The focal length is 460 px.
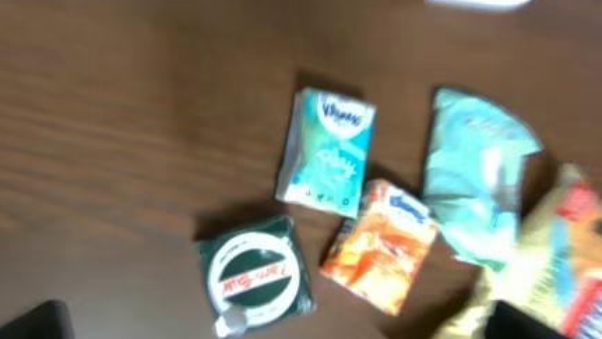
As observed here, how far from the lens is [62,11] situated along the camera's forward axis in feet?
0.922

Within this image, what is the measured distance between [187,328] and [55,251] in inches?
3.78

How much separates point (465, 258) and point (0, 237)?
298 mm

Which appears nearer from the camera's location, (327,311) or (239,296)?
(239,296)

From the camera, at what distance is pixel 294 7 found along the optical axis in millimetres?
323

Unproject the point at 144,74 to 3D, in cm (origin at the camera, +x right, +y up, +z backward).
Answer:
(-10.3, 6.3, -29.2)

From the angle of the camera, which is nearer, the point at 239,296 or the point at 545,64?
the point at 239,296

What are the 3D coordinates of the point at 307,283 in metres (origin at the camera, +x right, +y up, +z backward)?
(0.004, -0.072, -0.287)

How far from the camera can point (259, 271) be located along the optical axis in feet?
0.916

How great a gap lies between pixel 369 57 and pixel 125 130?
0.180 m

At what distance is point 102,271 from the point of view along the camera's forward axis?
27.7cm

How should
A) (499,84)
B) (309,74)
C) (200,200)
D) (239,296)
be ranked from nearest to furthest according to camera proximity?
(239,296)
(200,200)
(309,74)
(499,84)

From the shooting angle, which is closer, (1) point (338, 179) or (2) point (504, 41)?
(1) point (338, 179)

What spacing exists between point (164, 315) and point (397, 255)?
15.4 centimetres

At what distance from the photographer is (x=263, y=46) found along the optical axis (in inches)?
12.40

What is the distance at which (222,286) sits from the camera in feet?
0.891

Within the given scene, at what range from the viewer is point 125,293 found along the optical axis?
0.917 feet

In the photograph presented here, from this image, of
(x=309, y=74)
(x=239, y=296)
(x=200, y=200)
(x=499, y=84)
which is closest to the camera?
(x=239, y=296)

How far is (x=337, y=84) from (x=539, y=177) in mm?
180

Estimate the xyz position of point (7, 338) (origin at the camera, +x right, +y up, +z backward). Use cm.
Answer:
(-5.1, -2.9, -7.5)

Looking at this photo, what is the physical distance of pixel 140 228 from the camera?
28.5 cm

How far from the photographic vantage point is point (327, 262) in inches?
11.83

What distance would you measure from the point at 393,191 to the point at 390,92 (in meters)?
0.079
